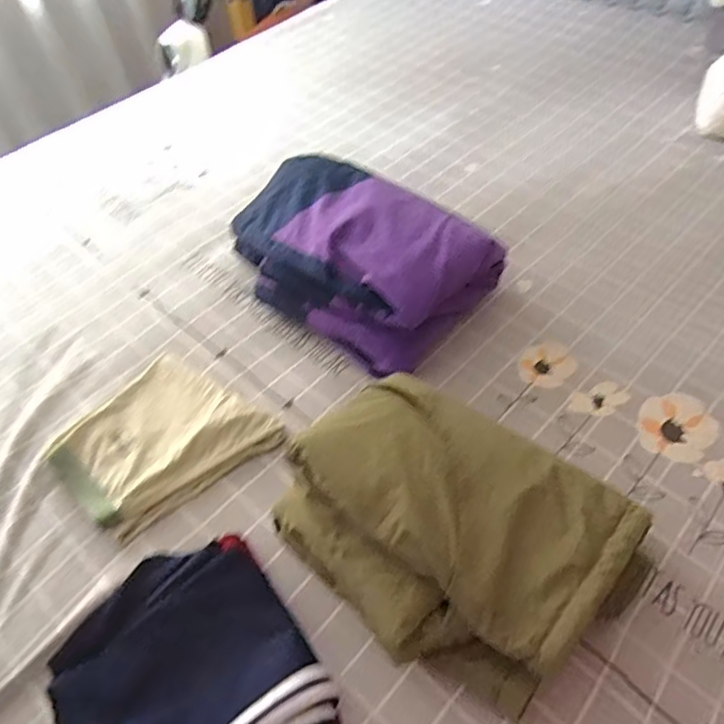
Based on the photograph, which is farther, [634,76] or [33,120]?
[33,120]

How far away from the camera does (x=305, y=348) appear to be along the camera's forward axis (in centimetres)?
87.7

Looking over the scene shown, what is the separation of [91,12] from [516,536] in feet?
7.36

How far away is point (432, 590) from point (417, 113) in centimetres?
111.5

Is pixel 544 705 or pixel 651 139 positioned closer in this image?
pixel 544 705

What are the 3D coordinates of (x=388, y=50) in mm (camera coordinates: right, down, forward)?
(72, -829, 1559)

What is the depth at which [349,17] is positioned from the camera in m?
1.60

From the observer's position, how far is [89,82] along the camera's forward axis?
2.07 m

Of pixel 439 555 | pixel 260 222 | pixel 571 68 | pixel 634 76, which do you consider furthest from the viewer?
pixel 571 68

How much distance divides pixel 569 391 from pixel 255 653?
0.51 m

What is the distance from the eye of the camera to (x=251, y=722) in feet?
1.66

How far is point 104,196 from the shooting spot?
1256 millimetres

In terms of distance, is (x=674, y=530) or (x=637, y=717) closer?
(x=637, y=717)

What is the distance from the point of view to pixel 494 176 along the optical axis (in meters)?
1.13

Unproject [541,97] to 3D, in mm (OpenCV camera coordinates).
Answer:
(395, -581, 1285)

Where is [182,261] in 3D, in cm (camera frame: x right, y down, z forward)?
(-31.9, -18.0, 104.3)

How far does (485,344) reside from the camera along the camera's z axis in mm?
859

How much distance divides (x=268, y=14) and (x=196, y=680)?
93.93 inches

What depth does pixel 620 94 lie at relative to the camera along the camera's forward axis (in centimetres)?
129.7

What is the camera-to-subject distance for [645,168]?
110.0cm

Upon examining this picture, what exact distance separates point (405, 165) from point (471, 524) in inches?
31.80

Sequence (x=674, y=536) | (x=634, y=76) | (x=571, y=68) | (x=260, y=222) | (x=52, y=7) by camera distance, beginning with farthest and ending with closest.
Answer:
(x=52, y=7)
(x=571, y=68)
(x=634, y=76)
(x=260, y=222)
(x=674, y=536)

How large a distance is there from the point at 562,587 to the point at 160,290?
30.34 inches
